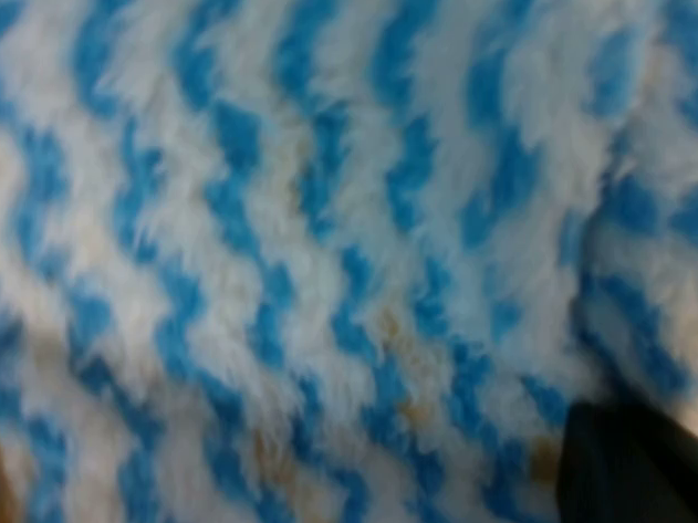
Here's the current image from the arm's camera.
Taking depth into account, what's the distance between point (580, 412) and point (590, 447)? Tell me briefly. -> Around 1 cm, point to point.
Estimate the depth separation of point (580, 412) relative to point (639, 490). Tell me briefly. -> Approximately 2 cm.
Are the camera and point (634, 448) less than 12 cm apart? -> Yes.
